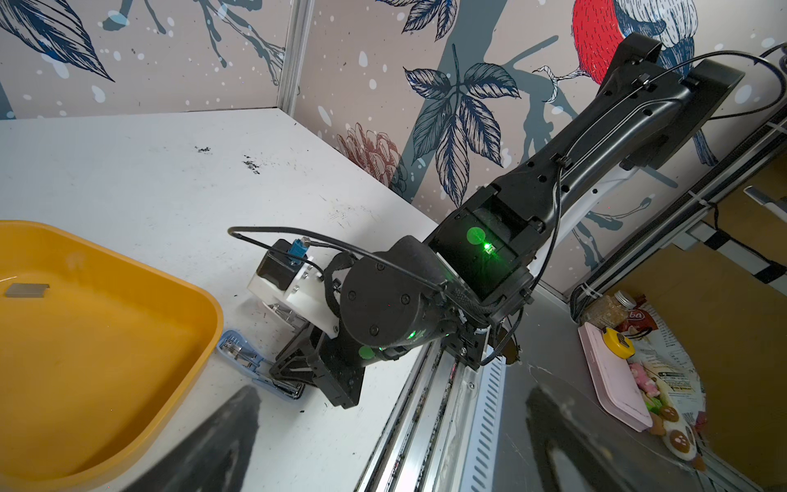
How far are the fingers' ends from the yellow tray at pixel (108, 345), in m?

My estimate: 0.348 m.

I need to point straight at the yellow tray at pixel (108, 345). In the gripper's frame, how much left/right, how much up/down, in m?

Move 0.287 m to the left and 0.129 m down.

